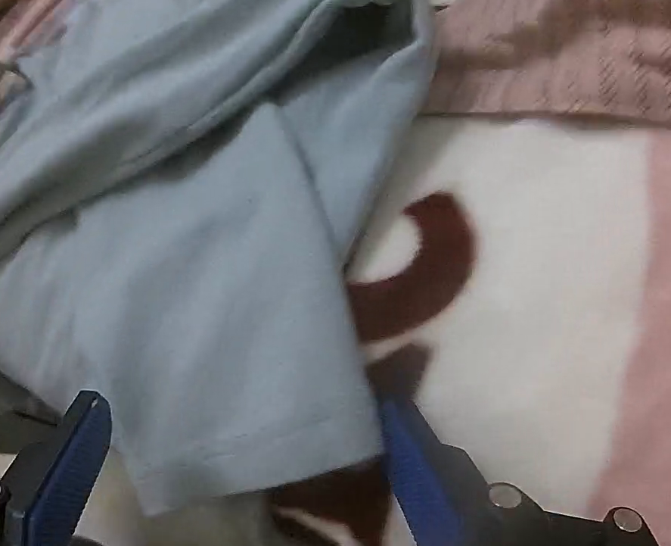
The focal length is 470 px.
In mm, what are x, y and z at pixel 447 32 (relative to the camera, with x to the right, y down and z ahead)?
(47, -92, 161)

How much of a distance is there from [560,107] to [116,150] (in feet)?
0.58

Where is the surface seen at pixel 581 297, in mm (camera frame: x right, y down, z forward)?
(64, 6, 108)

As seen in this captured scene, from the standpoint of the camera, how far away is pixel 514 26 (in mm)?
143

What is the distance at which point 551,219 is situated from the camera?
0.396 feet

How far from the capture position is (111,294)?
0.15 meters

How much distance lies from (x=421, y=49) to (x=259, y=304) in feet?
0.33

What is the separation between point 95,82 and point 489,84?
6.87 inches

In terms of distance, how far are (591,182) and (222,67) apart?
13.9cm

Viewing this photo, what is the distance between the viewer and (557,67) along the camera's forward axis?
13.3 cm

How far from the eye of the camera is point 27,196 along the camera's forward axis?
19.8 centimetres

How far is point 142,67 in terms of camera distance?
18.3 cm

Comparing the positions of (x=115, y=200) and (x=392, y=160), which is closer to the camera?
(x=392, y=160)

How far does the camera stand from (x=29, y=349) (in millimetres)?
198

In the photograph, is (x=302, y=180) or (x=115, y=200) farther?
(x=115, y=200)

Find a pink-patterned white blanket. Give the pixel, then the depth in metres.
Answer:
[550, 297], 0.112 metres

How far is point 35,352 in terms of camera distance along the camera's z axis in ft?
0.64

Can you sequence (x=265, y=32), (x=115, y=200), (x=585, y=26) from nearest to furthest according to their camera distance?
(x=585, y=26) → (x=265, y=32) → (x=115, y=200)
